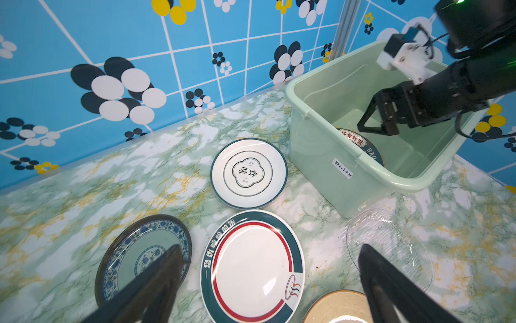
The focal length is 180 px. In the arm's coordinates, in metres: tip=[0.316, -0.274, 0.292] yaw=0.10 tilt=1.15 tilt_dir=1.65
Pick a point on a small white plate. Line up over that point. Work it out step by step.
Small white plate: pixel (248, 173)
Where the gripper would land: (260, 292)
Offset right in the picture ≈ -0.031 m
Offset up in the picture ≈ 0.219 m
Picture right, in the arm's axes = (cos(yaw), sin(yaw)) = (cos(0.10), sin(0.10)) = (0.995, 0.100)
Picture up, in the arm's axes = (-sin(yaw), cos(yaw)) = (-0.100, 0.995)
Move = offset right × picture right + offset up × picture up = -0.031 × (0.995, 0.100) + 0.219 × (-0.100, 0.995) = (-0.053, 0.215) m
Goal = tip + move = (0.316, -0.274) + (-0.053, 0.215) = (0.263, -0.059) m
Distance to move = √((-0.053)² + 0.215²) = 0.221 m
Already lined up (within 0.02 m)? 0.221 ≥ 0.02, so no
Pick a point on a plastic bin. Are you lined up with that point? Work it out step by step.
Plastic bin: pixel (315, 145)
Where the gripper would land: (260, 292)
Offset right in the picture ≈ 0.095 m
Offset up in the picture ≈ 0.194 m
Picture right, in the arm's axes = (cos(yaw), sin(yaw)) = (cos(0.10), sin(0.10)) = (0.995, 0.100)
Picture up, in the arm's axes = (-sin(yaw), cos(yaw)) = (-0.100, 0.995)
Move = offset right × picture right + offset up × picture up = 0.095 × (0.995, 0.100) + 0.194 × (-0.100, 0.995) = (0.075, 0.203) m
Goal = tip + move = (0.316, -0.274) + (0.075, 0.203) = (0.391, -0.071) m
Distance to move = √(0.075² + 0.203²) = 0.216 m
Lined up (within 0.02 m)? 0.216 ≥ 0.02, so no
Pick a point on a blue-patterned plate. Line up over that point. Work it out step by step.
Blue-patterned plate: pixel (140, 252)
Where the gripper would land: (260, 292)
Offset right in the picture ≈ -0.224 m
Offset up in the picture ≈ 0.058 m
Picture right, in the arm's axes = (cos(yaw), sin(yaw)) = (cos(0.10), sin(0.10)) = (0.995, 0.100)
Picture up, in the arm's axes = (-sin(yaw), cos(yaw)) = (-0.100, 0.995)
Move = offset right × picture right + offset up × picture up = -0.224 × (0.995, 0.100) + 0.058 × (-0.100, 0.995) = (-0.229, 0.035) m
Goal = tip + move = (0.316, -0.274) + (-0.229, 0.035) = (0.087, -0.239) m
Distance to move = √((-0.229)² + 0.035²) = 0.232 m
Already lined up (within 0.02 m)? 0.232 ≥ 0.02, so no
